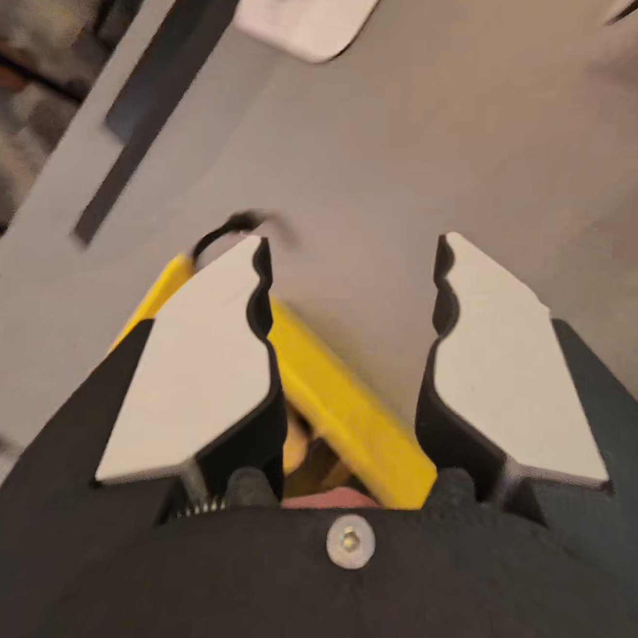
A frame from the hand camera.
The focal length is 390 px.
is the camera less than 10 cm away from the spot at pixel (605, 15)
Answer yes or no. no
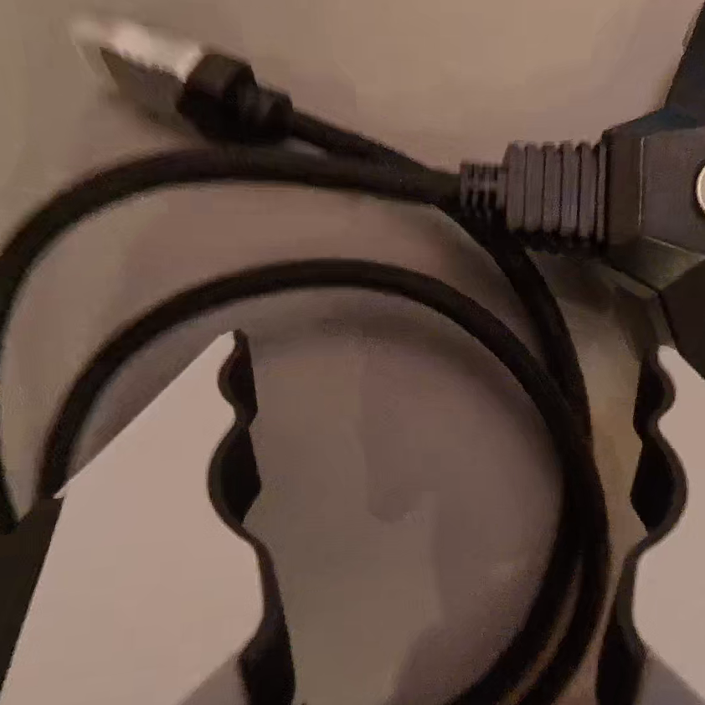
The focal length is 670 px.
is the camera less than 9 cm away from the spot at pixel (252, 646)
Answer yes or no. yes
